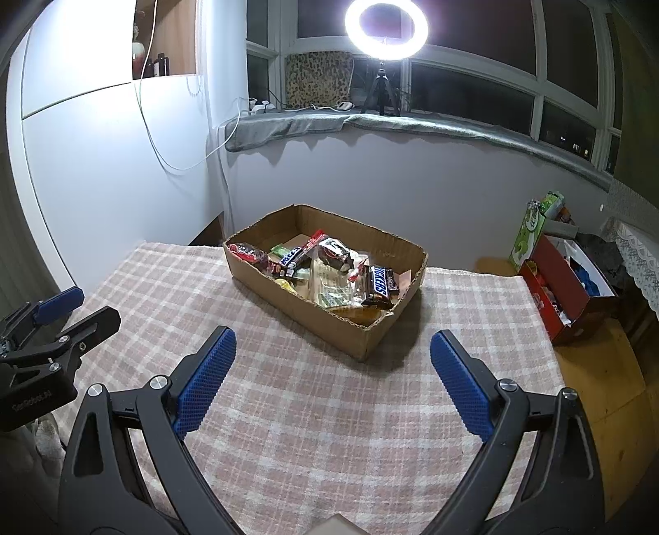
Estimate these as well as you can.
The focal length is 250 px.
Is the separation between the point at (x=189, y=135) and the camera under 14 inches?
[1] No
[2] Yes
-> 1
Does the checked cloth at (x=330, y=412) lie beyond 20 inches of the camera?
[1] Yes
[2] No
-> 2
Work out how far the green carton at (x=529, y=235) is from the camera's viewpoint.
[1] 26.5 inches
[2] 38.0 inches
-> 1
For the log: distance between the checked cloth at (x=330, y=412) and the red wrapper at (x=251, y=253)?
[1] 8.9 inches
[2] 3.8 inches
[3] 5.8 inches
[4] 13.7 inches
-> 1
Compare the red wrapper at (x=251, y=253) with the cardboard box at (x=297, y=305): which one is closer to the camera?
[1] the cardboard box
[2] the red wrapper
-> 1
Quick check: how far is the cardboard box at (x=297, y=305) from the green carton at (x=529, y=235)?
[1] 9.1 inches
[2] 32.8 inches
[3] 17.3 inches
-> 2
